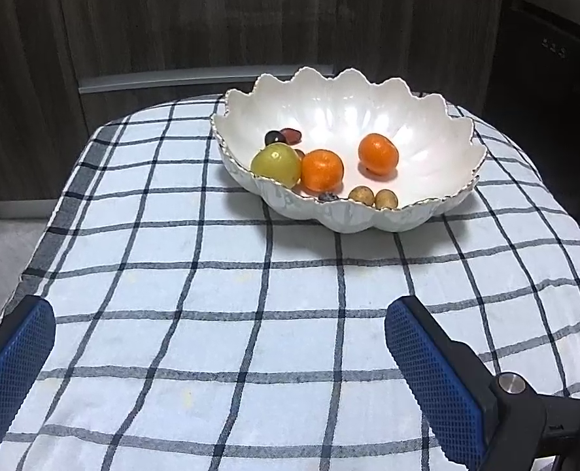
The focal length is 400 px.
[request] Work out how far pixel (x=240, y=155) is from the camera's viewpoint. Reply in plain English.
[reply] Relative to the camera, pixel (x=240, y=155) sits at a depth of 408 millimeters.
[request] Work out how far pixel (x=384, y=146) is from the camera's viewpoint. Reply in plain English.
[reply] Relative to the camera, pixel (x=384, y=146) sits at a depth of 406 millimeters.
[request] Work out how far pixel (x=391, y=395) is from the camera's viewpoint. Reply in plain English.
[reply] Relative to the camera, pixel (x=391, y=395) sits at a depth of 249 millimeters.
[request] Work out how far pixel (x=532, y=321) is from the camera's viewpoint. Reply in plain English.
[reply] Relative to the camera, pixel (x=532, y=321) sits at a depth of 290 millimeters.
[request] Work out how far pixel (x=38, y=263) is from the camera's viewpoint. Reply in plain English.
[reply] Relative to the camera, pixel (x=38, y=263) sits at a depth of 303 millimeters.
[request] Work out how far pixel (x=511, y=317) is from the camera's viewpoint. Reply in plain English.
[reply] Relative to the camera, pixel (x=511, y=317) sits at a depth of 294 millimeters.
